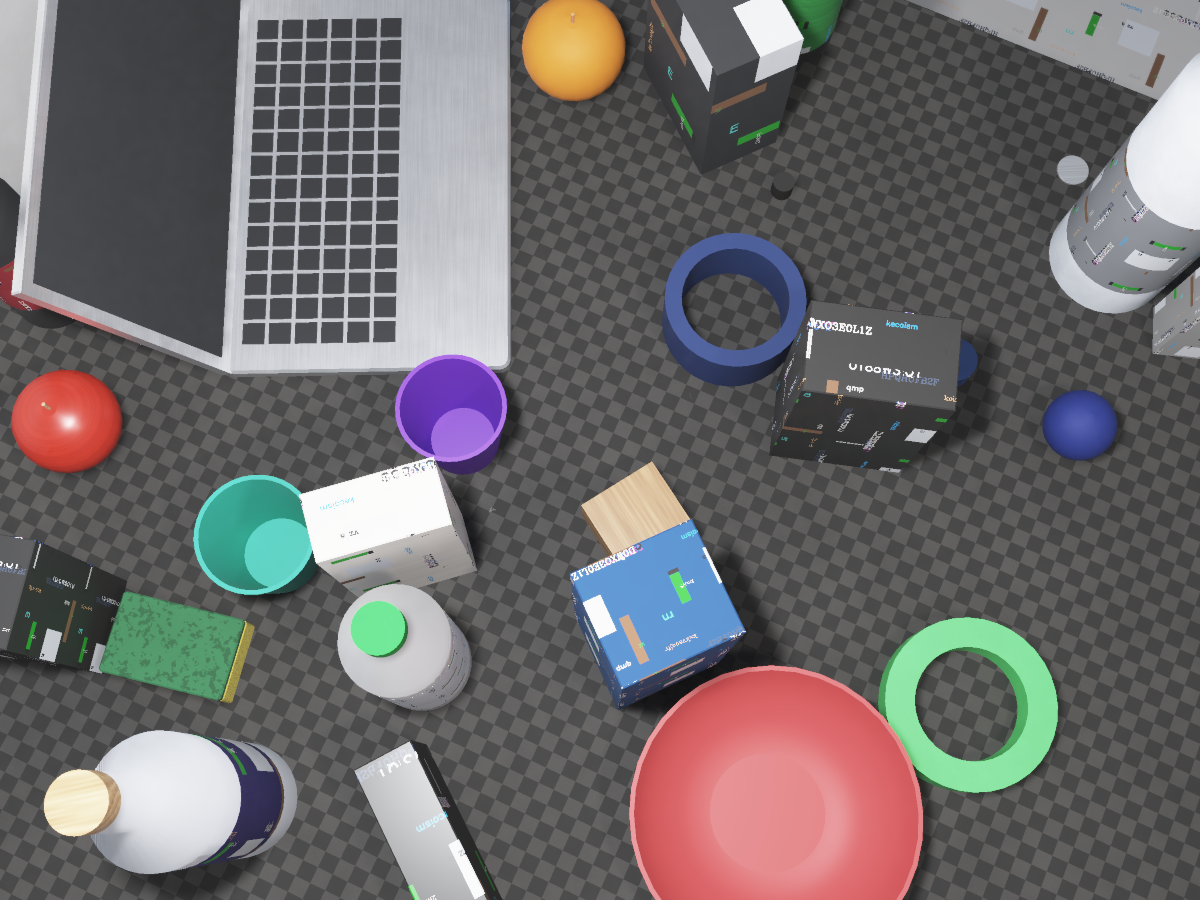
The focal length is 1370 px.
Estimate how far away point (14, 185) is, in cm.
122.5
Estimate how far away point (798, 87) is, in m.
1.06
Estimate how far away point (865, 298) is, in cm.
101.5
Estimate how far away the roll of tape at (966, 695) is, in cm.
89.0
